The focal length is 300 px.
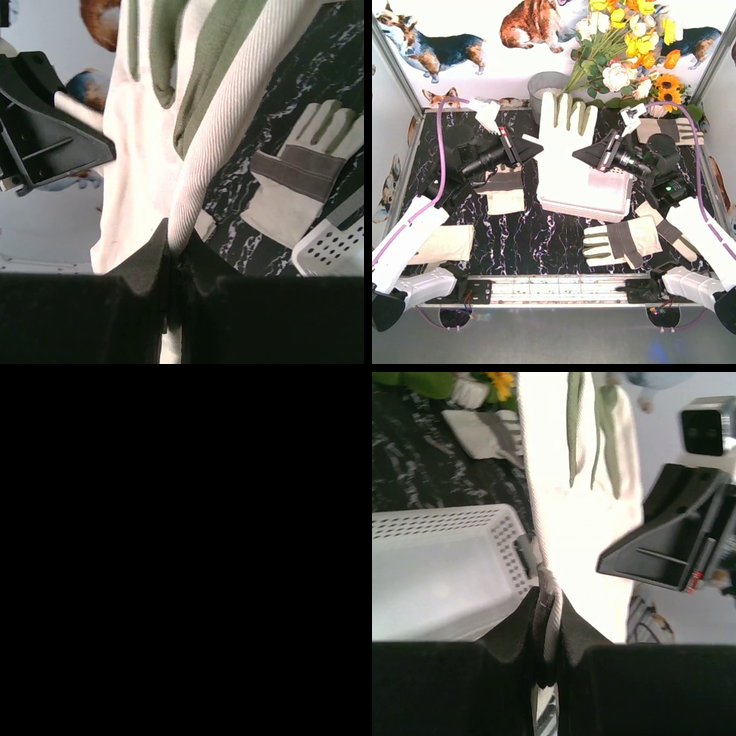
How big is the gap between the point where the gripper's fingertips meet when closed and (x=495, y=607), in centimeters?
40.9

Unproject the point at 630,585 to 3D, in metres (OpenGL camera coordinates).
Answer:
(0.065, -0.027, -0.252)

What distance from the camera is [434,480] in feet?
1.86

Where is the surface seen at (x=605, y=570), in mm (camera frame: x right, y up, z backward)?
(37, -12, -215)

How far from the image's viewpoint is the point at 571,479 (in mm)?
148

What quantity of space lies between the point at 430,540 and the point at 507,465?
310 millimetres

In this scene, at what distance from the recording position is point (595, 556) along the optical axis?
0.20 m

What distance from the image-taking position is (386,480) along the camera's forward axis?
0.50 metres

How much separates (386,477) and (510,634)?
0.52 meters

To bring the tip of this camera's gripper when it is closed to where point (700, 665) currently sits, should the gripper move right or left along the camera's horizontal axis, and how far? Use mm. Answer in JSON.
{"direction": "right", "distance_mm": 20}

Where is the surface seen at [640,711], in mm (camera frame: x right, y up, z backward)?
(9, -16, -30)

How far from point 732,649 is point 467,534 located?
554mm

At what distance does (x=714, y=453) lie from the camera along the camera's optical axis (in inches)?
10.19

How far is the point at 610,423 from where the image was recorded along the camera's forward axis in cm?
19.7

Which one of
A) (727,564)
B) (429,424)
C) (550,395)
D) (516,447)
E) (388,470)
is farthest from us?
(516,447)

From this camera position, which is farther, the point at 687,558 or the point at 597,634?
the point at 687,558

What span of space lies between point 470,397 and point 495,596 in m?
0.48

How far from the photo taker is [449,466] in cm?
60.4

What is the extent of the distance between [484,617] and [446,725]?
1.668ft

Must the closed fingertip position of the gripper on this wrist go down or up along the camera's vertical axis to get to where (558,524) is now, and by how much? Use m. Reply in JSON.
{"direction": "up", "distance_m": 0.034}

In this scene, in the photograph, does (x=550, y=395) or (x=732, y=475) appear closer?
(x=550, y=395)

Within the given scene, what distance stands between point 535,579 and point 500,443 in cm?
36.8

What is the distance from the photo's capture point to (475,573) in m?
0.54

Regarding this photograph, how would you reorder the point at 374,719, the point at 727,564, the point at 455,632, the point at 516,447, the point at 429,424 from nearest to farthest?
the point at 374,719
the point at 727,564
the point at 455,632
the point at 429,424
the point at 516,447

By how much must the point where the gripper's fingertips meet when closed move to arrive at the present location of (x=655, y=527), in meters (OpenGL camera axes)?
(0.080, 0.040, -0.078)

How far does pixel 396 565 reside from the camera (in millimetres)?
451

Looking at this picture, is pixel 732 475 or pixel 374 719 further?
pixel 732 475
